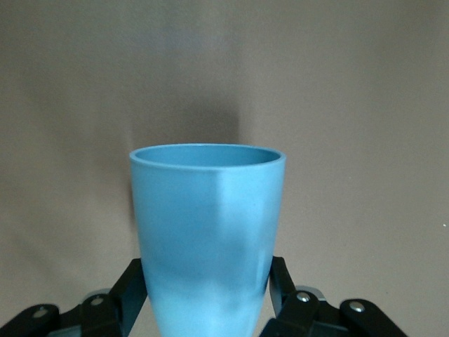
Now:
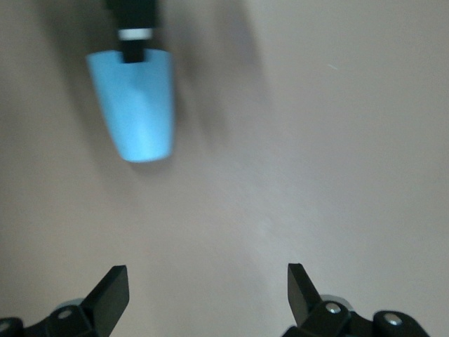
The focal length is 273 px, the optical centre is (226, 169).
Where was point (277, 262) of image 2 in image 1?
out of view
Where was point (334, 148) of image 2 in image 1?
[412, 321]
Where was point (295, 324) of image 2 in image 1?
on the gripper
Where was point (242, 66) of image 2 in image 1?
[338, 195]
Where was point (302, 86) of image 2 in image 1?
[399, 238]
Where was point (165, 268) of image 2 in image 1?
out of view
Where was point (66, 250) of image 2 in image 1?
out of view
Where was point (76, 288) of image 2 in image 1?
out of view
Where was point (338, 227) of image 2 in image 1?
out of view
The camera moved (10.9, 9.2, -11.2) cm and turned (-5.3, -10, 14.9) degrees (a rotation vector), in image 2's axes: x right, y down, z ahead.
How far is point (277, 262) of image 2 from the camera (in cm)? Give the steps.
In image 1: out of view, so can't triangulate
Estimated depth ≈ 36.6 cm
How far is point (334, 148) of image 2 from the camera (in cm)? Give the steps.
In image 1: (412, 321)
Lens distortion: small
Corrected for the turn = (412, 321) rotated by (5.3, 10, -14.9) degrees = (518, 247)
Parallax in x = 518 - 334 = 184 px
Pixels from centre = 518 - 226 = 292 px
Depth = (focal length · move right - pixels from centre · move ahead) / parallax = (273 · 10.9 - 292 · (-11.2)) / 184 = (2975.7 - (-3270.4)) / 184 = 6246.1 / 184 = 33.9 cm
